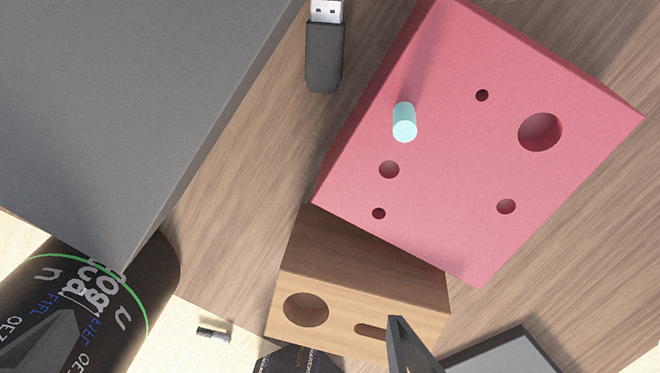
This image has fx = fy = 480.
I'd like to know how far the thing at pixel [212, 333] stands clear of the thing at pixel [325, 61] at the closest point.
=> Approximately 17.3 cm.
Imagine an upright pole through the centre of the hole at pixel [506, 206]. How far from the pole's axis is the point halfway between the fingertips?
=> Approximately 8.6 cm.
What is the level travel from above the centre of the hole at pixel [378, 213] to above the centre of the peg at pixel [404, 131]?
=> Approximately 4.6 cm.
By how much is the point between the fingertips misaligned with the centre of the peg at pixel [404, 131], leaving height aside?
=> Approximately 4.7 cm.
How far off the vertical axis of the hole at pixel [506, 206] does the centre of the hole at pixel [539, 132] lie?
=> Approximately 3.3 cm.
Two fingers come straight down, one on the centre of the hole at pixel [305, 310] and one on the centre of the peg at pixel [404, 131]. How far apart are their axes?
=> Approximately 10.0 cm.
